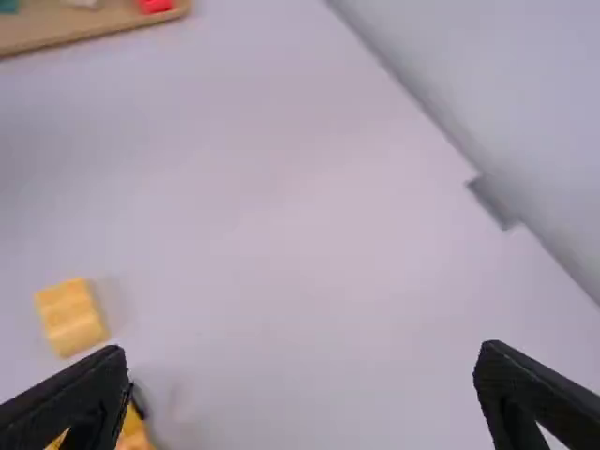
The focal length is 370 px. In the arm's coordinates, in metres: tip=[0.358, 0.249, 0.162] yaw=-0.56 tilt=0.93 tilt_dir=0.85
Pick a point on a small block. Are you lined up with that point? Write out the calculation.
Small block: pixel (71, 318)
Going straight down, the gripper lands at: (245, 395)
Offset right in the picture ~ -0.122 m
Offset up in the picture ~ 0.046 m
Picture right, in the arm's axes = (cos(yaw), sin(yaw)) = (cos(-0.56), sin(-0.56)) = (0.847, -0.531)
Picture up, in the arm's axes = (-sin(yaw), cos(yaw)) = (0.531, 0.847)
Move = offset right * picture right + offset up * picture up = -0.122 * (0.847, -0.531) + 0.046 * (0.531, 0.847) = (-0.079, 0.104) m
New position = tip + move = (0.358, 0.249) + (-0.079, 0.104) = (0.279, 0.353) m
Length of the move = sqrt((-0.079)**2 + 0.104**2) = 0.131 m
Lined up (within 0.02 m)? 0.131 >= 0.02, so no
